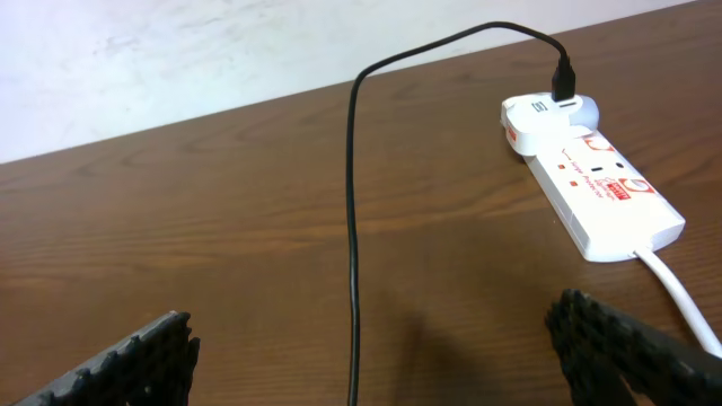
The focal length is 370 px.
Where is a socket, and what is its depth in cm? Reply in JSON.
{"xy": [587, 186], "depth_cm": 27.5}
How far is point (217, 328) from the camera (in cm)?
29.2
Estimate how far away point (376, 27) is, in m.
0.544
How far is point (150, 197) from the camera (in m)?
0.473
